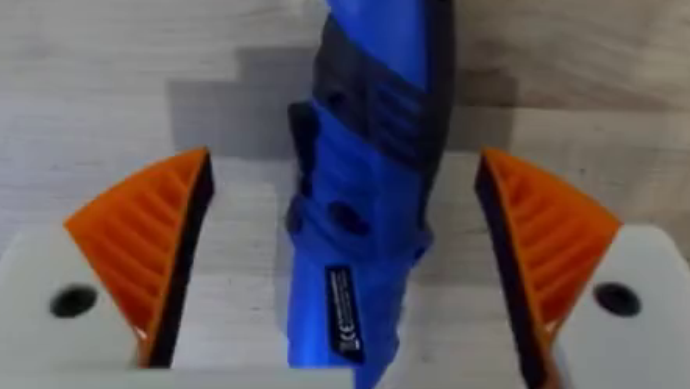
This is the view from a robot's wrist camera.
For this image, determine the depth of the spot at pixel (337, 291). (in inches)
approximately 9.2in
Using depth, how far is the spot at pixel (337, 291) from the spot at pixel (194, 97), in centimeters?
approximately 10.1cm
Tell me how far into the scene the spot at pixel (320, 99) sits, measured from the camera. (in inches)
approximately 8.1in
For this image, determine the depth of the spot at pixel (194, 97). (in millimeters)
approximately 239mm
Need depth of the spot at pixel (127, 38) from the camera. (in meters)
approximately 0.226m
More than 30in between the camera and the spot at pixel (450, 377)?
no
